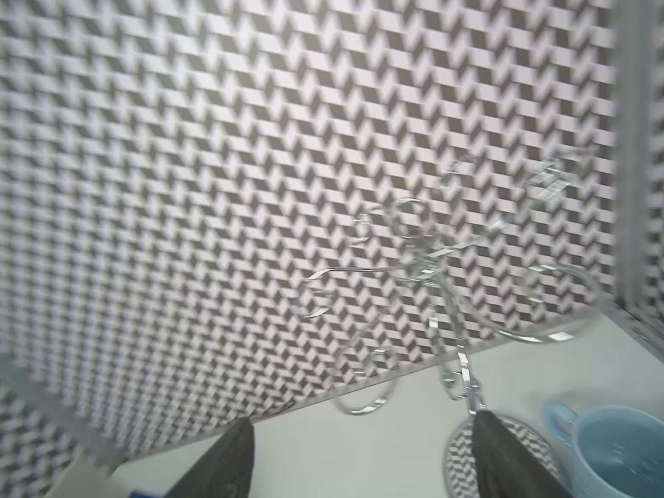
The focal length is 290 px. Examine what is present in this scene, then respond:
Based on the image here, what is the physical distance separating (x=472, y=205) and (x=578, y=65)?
0.657ft

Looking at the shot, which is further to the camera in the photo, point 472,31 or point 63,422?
point 63,422

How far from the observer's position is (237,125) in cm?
40.0

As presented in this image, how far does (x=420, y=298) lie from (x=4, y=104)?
0.649 meters

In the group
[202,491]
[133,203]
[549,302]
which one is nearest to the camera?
[202,491]

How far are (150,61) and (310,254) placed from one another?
31.8 cm

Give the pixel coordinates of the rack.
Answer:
(427, 272)

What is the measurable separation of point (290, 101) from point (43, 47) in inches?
11.92

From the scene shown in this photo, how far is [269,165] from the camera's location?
0.425 metres

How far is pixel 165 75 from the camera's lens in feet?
1.243

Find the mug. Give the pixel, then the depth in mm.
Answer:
[629, 459], 287 mm

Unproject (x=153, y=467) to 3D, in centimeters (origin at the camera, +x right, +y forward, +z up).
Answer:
(-39.6, 63.2, -45.4)

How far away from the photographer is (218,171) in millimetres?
428

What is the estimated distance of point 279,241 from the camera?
18.75 inches

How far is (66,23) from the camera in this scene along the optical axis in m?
0.362

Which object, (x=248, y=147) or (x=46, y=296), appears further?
(x=46, y=296)

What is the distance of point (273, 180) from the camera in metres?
0.434

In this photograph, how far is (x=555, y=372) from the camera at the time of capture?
1.411 ft

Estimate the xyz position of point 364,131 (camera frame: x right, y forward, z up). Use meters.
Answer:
(0.047, 0.404, 0.152)
